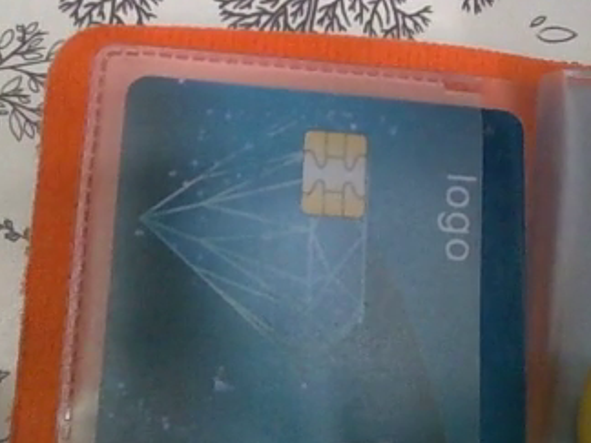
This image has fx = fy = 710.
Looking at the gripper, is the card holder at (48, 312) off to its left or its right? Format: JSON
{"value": "left"}
